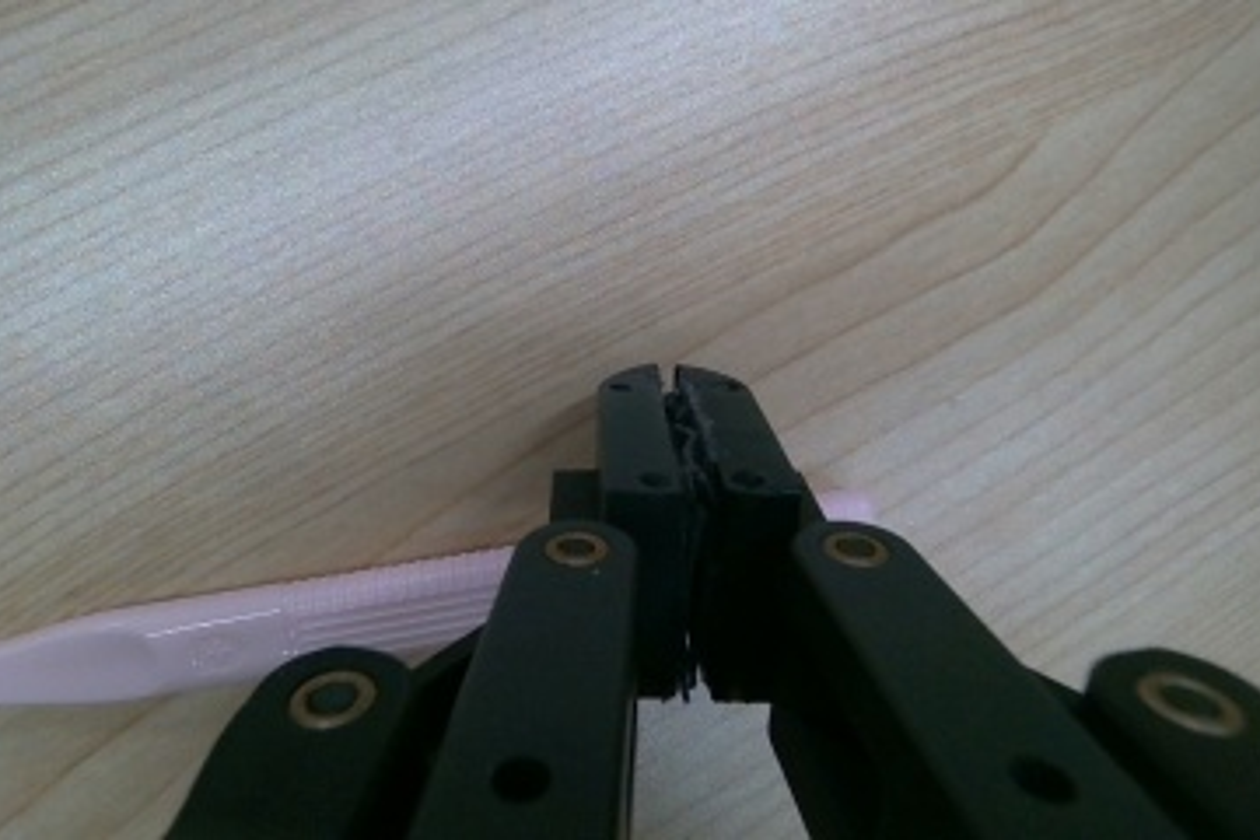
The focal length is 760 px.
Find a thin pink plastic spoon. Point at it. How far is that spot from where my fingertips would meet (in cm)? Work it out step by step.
Where the fingertips would meet: at (656, 470), depth: about 11.4 cm
Thin pink plastic spoon: at (166, 635), depth: about 10.5 cm
Forward = object depth - fingertip depth = 10.5 - 11.4 = -0.9 cm
Right of the fingertips: about -6.9 cm
Down from the fingertips: about 2.2 cm
Total distance = sqrt(forward^2 + right^2 + down^2) = sqrt((-0.9)^2 + (-6.9)^2 + 2.2^2) = 7.3 cm
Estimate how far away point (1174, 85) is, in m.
0.12
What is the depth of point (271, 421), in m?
0.10
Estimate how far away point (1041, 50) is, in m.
0.12
